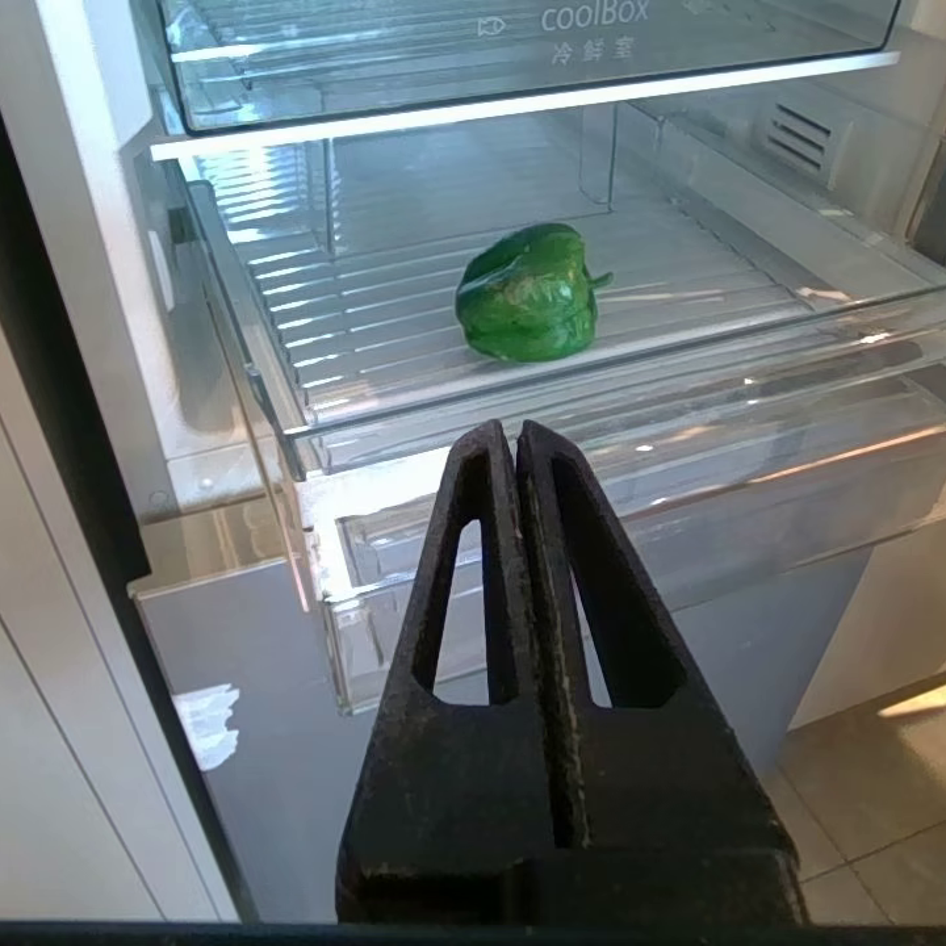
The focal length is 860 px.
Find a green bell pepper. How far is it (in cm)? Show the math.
Position in the image: (528, 292)
Opposite edges: (462, 329), (590, 273)
Span in pixels = √((590 - 462)² + (329 - 273)²) = 140 px
Real span ≈ 8.3 cm
Distance = focal length × real span / span in pixels = 860 × 8.3 / 140 = 51.0 cm
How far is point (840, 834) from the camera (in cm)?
117.0
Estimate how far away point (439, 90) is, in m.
0.472
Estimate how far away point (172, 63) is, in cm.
41.2
